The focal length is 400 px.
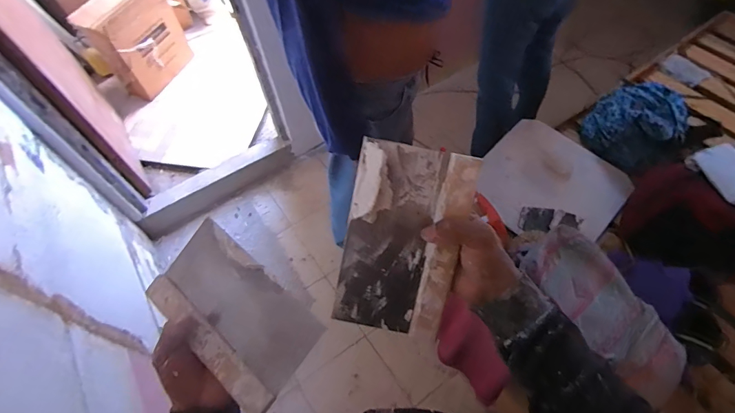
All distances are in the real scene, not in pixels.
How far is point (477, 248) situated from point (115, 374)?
3.362 ft

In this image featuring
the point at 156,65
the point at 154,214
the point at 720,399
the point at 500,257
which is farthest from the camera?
the point at 156,65

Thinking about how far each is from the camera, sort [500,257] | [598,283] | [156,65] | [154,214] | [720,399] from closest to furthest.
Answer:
[500,257]
[598,283]
[720,399]
[154,214]
[156,65]

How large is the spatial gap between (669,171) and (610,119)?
0.959 feet

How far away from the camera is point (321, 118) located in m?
0.812

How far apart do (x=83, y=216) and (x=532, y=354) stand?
147.9 cm

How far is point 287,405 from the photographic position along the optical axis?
156.3 cm

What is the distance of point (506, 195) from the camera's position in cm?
146.1

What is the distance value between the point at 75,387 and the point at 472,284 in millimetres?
791

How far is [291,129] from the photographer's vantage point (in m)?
2.049

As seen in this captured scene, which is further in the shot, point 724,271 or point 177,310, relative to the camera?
point 724,271

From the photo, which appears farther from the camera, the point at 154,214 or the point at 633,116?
the point at 154,214

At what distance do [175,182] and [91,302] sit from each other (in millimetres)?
1168

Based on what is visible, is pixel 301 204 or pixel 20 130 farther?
pixel 301 204

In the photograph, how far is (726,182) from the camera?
1.104 metres

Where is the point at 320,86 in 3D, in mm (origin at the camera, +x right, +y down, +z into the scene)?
(-91, -234, 774)

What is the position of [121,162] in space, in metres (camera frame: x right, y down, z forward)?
(-1.128, -0.201, 1.832)

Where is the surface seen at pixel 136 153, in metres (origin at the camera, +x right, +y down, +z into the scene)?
(-1.346, -0.307, 2.321)

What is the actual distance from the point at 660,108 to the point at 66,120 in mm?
2192

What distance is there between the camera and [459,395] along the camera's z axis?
1.494 meters

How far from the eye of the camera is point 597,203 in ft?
4.686

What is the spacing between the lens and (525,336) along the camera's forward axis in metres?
0.392

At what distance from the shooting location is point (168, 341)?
16.92 inches
